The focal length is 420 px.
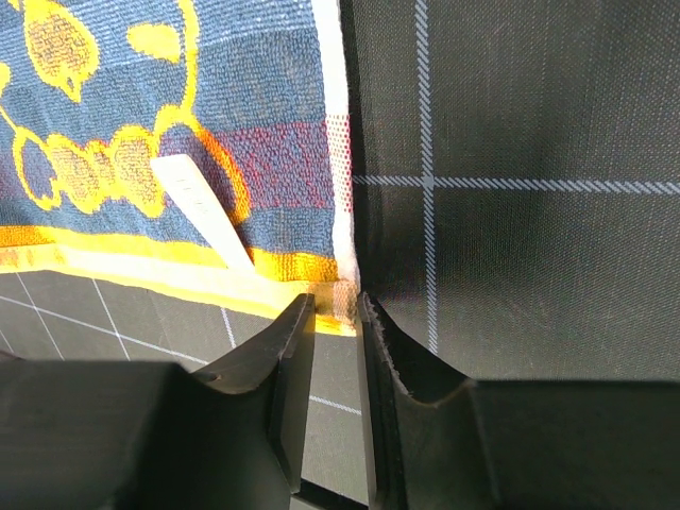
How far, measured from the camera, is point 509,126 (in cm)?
10.5

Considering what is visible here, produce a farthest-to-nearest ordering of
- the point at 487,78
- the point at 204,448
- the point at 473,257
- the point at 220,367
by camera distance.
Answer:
1. the point at 473,257
2. the point at 487,78
3. the point at 220,367
4. the point at 204,448

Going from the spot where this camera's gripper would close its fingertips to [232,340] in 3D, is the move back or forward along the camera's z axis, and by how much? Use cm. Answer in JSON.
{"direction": "forward", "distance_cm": 6.0}

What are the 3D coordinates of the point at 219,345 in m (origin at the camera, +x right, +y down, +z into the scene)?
(-0.064, 0.048, 0.217)

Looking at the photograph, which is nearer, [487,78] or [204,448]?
[204,448]

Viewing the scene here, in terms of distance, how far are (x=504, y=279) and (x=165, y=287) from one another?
0.155 m

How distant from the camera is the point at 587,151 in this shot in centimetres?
9.9

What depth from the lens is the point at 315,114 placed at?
122mm

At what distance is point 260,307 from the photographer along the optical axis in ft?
0.572

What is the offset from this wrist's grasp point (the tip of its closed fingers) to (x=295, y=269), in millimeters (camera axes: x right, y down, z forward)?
(-14, -13, 1)

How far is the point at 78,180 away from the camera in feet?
0.627

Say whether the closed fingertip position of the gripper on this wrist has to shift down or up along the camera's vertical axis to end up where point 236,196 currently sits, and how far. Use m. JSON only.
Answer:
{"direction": "up", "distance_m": 0.039}

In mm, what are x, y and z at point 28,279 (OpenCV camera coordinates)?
(-230, 19, 302)

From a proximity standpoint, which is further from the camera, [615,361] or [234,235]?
[234,235]

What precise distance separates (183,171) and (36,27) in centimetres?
8.6

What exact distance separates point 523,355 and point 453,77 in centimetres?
8.8

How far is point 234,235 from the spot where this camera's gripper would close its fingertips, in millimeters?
45

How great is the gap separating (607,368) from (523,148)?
0.231 feet

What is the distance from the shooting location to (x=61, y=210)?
0.213 m

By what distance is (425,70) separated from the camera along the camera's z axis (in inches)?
4.28

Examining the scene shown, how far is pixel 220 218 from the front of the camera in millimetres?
152

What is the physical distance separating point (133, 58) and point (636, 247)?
166 mm

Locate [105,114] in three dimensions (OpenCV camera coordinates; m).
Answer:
(-0.093, -0.055, 0.162)

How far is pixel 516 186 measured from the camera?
0.111 m

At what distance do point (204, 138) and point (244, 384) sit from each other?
101 millimetres

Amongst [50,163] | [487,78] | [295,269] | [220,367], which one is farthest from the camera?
[50,163]

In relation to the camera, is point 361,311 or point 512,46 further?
point 361,311
